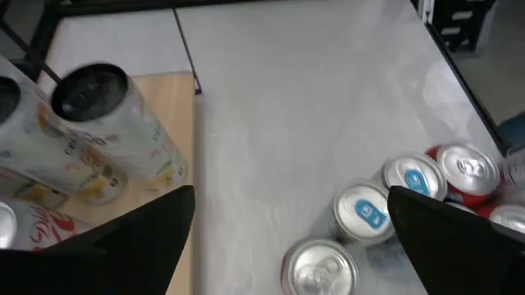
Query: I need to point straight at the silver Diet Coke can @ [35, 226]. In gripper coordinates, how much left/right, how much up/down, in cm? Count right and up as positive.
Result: [-17.7, -6.2]
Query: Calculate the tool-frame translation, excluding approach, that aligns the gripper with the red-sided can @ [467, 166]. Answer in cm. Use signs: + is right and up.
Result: [18.1, -4.4]
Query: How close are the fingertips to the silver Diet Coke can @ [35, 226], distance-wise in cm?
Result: 19.8
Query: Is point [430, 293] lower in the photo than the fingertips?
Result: yes
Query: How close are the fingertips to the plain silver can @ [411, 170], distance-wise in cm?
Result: 17.3
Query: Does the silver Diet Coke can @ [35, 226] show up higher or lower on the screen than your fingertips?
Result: lower
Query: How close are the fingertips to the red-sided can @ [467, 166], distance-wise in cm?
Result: 22.8
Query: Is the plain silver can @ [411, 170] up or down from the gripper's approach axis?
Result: down
